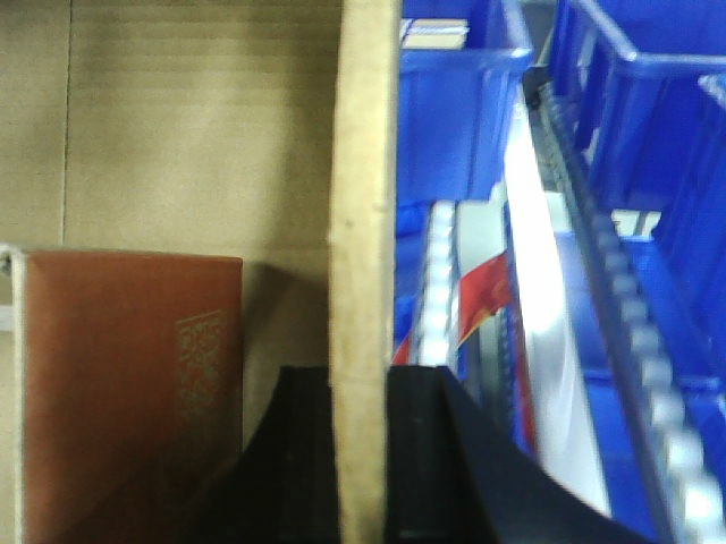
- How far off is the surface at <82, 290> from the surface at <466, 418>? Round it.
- approximately 4 in
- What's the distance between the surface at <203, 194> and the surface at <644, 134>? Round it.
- approximately 19 in
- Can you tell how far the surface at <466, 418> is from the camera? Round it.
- approximately 4 in
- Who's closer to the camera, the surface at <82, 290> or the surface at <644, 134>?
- the surface at <82, 290>
